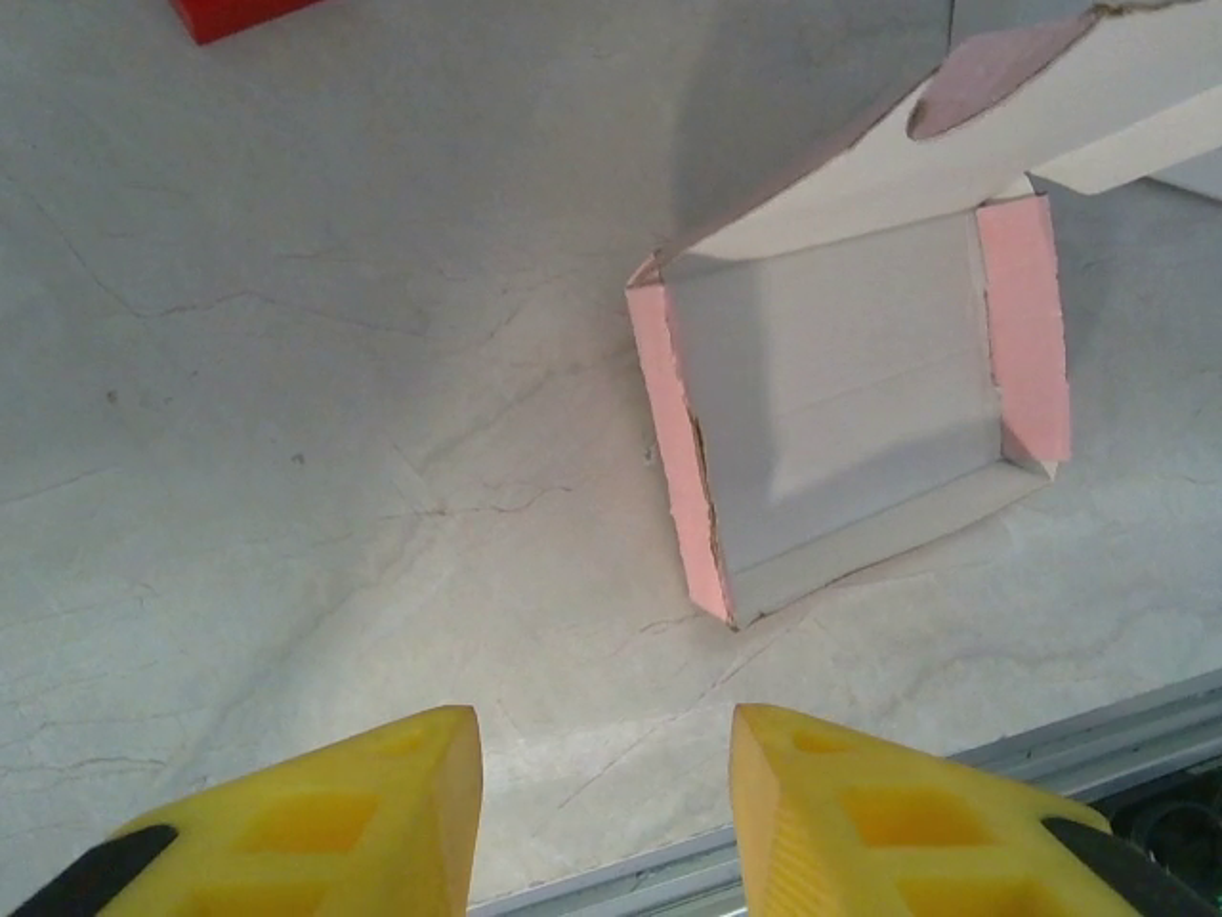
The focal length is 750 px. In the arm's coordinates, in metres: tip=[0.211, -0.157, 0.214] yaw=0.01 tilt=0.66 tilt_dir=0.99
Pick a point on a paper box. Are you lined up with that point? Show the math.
Paper box: at (850, 342)
Going straight down, the gripper lands at: (389, 596)
Offset right in the image ≈ 0.203 m
Offset up in the image ≈ 0.109 m
Image right, in the arm's axes = (cos(yaw), sin(yaw)) = (cos(0.01), sin(0.01)) = (1.000, 0.010)
Image up, in the arm's axes = (-sin(yaw), cos(yaw)) = (-0.010, 1.000)
Move = offset right * image right + offset up * image up = 0.203 * (1.000, 0.010) + 0.109 * (-0.010, 1.000) = (0.202, 0.111) m
Goal = tip + move = (0.211, -0.157) + (0.202, 0.111) = (0.413, -0.046) m
Length of the move = sqrt(0.202^2 + 0.111^2) = 0.230 m
Lined up (within 0.02 m)? 0.230 >= 0.02, so no
